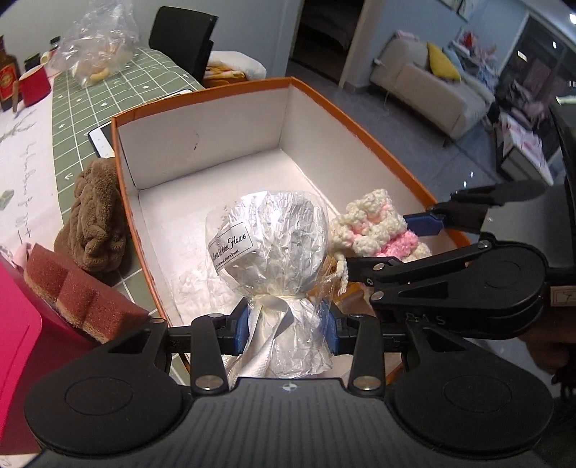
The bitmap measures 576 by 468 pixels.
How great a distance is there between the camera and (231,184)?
31.4cm

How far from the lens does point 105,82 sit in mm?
439

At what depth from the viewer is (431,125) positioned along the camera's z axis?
2.057m

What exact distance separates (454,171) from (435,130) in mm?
550

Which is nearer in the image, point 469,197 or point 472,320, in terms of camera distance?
point 472,320

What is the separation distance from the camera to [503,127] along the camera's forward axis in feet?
6.848

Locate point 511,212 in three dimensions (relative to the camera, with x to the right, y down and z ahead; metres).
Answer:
(0.126, -0.015, 0.113)

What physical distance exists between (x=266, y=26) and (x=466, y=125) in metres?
1.702

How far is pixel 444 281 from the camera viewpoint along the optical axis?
0.332 feet

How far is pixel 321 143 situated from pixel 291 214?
0.605ft

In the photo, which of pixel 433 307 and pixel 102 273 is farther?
pixel 102 273

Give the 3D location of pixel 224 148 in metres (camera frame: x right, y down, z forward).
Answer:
(-0.079, -0.110, 0.311)

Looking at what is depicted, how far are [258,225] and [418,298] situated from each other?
0.266ft

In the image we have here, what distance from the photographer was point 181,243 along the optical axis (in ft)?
0.858

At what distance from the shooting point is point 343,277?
6.48 inches

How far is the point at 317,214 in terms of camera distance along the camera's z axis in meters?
0.144

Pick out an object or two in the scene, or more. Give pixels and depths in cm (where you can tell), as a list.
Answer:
- orange box (382, 144)
- wrapped flower ball (268, 245): 12.7 cm
- brown plush cloth (95, 223): 19.1 cm
- reddish sponge (79, 299): 14.5 cm

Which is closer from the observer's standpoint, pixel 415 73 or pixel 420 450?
pixel 420 450
